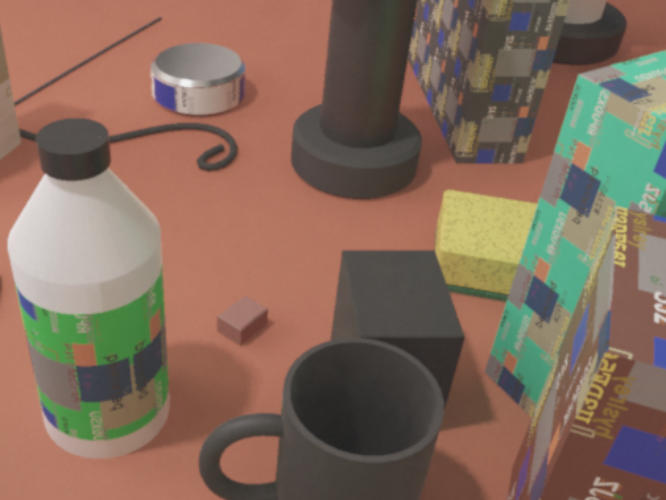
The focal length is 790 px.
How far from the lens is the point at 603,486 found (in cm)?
29.1

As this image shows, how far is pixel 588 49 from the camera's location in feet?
2.705

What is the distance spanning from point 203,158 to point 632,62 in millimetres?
350

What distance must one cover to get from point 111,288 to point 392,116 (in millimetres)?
321

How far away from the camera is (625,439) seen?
27.5 cm

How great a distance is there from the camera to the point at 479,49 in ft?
1.990

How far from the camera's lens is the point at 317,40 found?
2.743ft

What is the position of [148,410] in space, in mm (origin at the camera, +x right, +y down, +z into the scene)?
(-96, 83, 400)

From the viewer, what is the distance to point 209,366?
0.461 metres

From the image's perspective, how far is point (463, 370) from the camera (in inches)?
18.92

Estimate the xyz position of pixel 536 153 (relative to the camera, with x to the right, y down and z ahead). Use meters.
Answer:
(0.172, -0.082, 0.689)

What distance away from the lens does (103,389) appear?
0.371 meters

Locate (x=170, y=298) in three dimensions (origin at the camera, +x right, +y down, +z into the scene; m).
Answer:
(-0.106, 0.032, 0.503)

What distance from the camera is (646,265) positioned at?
292mm
